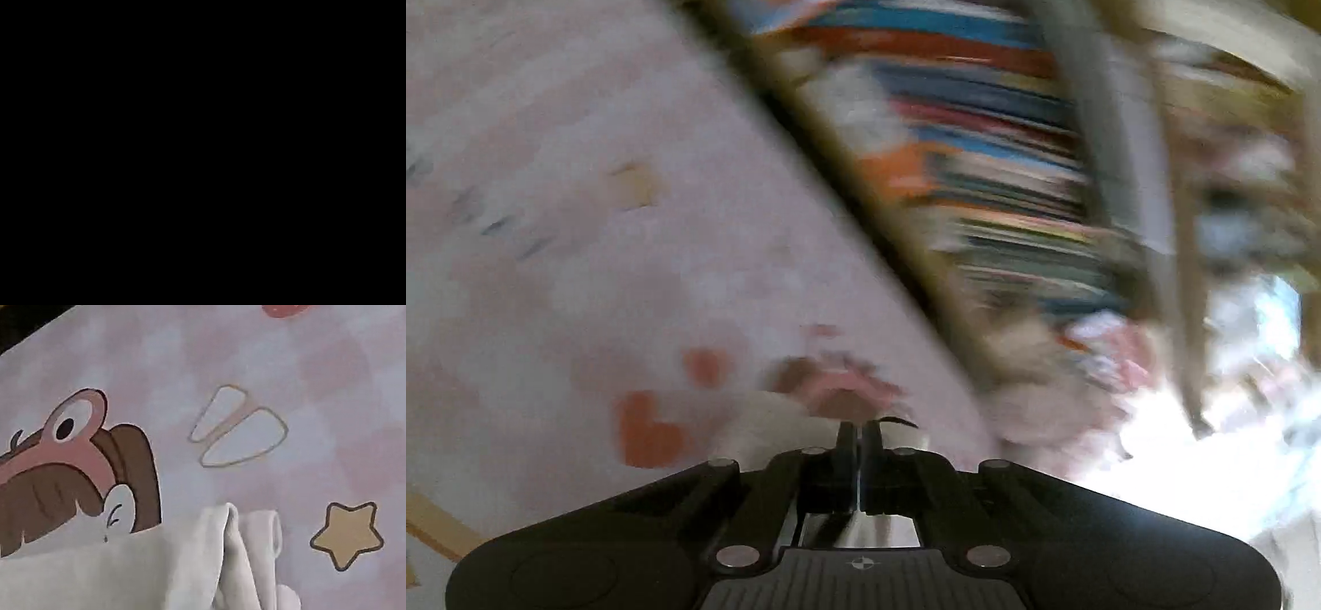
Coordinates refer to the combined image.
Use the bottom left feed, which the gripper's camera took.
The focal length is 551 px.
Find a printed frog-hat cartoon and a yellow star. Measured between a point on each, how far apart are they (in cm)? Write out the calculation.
Printed frog-hat cartoon: at (52, 484), depth ≈ 28.7 cm
Yellow star: at (348, 534), depth ≈ 18.0 cm
Offset in the image plane ≈ 12.5 cm
Depth offset = 28.7 − 18.0 = 10.7 cm
Distance = √(offset in the image plane² + depth offset²) = √(12.5² + 10.7²) = 16.5 cm
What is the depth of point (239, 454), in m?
0.224
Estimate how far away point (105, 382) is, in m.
0.306
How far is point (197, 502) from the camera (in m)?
0.225
